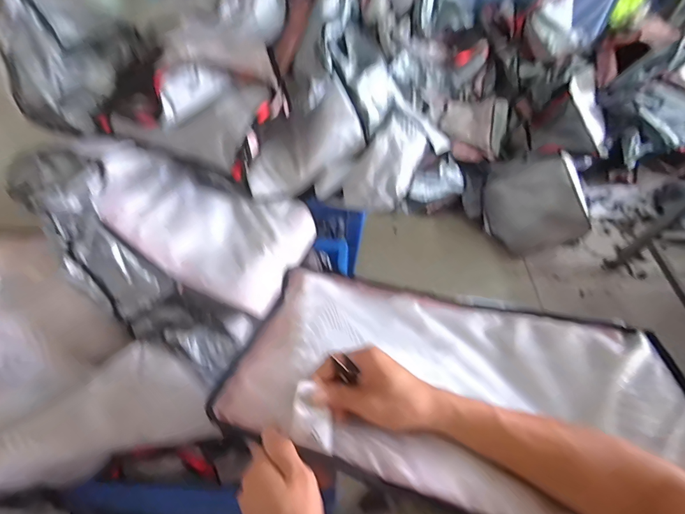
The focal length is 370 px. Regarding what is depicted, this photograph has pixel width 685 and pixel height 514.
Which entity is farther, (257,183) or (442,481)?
(257,183)

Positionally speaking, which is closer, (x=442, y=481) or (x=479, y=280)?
(x=442, y=481)

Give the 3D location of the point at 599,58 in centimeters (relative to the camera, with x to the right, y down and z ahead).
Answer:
(120.7, -92.9, 171.5)

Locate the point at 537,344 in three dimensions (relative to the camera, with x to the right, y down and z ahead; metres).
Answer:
(0.303, 0.136, 0.566)

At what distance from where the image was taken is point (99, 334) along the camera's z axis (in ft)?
2.720

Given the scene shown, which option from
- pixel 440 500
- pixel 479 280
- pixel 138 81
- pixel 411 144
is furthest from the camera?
pixel 479 280

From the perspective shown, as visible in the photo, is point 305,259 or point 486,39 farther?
point 486,39

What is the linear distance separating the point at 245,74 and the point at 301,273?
18.34 inches

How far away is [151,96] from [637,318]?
5.916ft

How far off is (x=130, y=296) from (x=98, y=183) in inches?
9.29

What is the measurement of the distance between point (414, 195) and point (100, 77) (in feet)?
2.626

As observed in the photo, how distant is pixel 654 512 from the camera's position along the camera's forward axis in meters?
0.351

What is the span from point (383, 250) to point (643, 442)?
101.4cm

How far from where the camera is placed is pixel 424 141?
0.975 meters

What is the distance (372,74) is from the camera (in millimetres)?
868

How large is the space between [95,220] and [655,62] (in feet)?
6.622

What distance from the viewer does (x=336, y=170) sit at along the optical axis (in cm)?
90.3

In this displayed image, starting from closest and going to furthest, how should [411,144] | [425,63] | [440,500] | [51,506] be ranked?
[440,500], [51,506], [411,144], [425,63]

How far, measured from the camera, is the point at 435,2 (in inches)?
67.05

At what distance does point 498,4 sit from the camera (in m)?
1.816

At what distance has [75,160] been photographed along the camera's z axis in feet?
2.337

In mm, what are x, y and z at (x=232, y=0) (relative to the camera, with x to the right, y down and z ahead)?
(-223, -521, 741)

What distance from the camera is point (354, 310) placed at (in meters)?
0.553
